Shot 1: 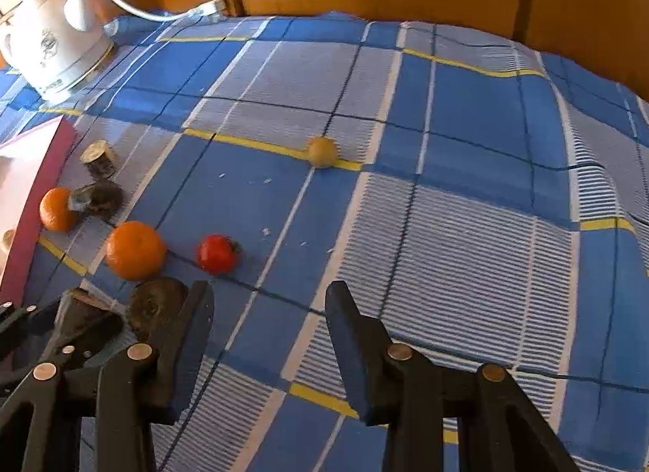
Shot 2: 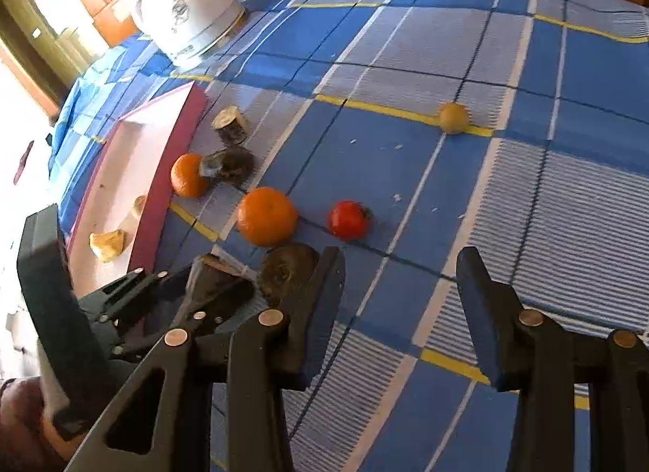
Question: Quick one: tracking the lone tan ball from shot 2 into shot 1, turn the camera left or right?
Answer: Left.

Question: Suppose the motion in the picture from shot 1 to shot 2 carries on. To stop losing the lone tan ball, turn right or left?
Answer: Right.

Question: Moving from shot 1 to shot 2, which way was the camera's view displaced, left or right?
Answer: Left.

